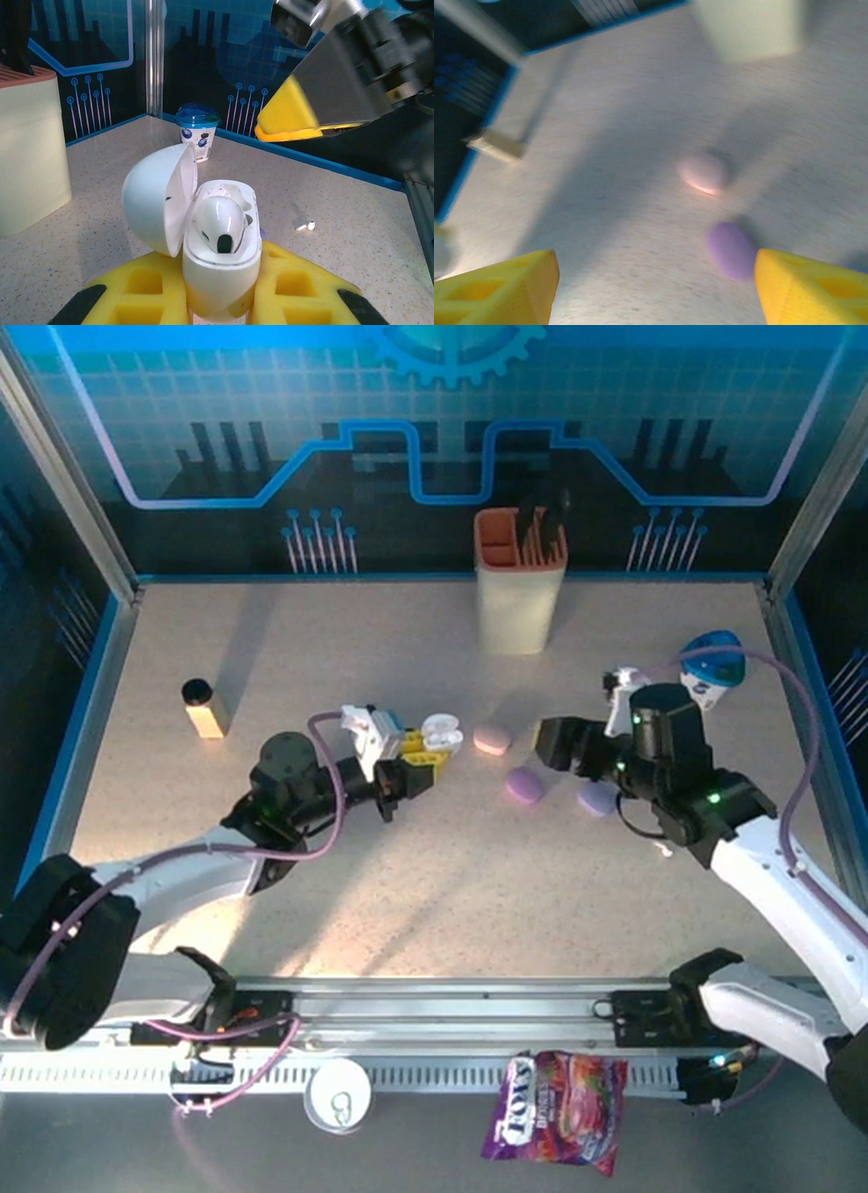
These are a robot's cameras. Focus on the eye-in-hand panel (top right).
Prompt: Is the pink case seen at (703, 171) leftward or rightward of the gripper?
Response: right

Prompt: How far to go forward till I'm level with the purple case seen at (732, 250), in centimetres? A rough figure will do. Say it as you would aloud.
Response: thirteen centimetres

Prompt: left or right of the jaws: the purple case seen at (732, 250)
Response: right

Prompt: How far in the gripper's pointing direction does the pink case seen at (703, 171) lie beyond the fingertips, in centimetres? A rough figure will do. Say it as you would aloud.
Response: twenty-one centimetres

